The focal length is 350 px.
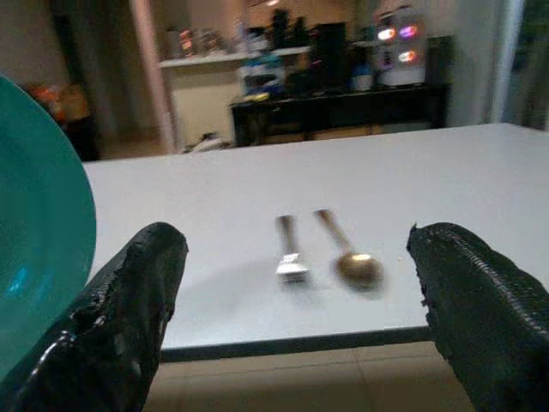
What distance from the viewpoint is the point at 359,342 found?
26.9 cm

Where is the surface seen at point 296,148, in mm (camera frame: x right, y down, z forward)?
(55, -130, 850)

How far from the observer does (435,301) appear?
88 mm

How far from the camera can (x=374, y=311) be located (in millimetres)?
286

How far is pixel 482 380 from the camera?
2.78 inches

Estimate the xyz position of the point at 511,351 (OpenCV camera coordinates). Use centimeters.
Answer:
(4.3, 2.7, 6.2)

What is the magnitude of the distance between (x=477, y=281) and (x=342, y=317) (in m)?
0.225

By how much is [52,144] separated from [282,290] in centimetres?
21.4

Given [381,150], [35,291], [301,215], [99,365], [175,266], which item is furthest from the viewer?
[381,150]

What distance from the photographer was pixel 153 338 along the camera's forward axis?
75 millimetres

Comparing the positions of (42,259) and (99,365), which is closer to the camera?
(99,365)

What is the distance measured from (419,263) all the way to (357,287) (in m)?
0.230

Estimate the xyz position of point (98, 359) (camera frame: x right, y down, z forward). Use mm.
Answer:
(-31, 28, 62)

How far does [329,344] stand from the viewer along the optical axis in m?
0.270

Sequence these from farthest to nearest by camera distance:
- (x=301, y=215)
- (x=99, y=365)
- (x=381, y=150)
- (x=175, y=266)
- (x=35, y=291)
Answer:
(x=381, y=150) > (x=301, y=215) > (x=35, y=291) > (x=175, y=266) > (x=99, y=365)

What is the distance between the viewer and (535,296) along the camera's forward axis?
6.4 centimetres

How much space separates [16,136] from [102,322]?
0.208 meters

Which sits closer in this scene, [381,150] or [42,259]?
[42,259]

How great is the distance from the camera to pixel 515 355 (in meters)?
0.062

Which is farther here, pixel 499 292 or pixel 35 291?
pixel 35 291

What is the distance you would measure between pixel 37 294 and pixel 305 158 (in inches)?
24.72

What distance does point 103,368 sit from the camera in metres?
0.063

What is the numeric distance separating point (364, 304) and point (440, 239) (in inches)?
8.90
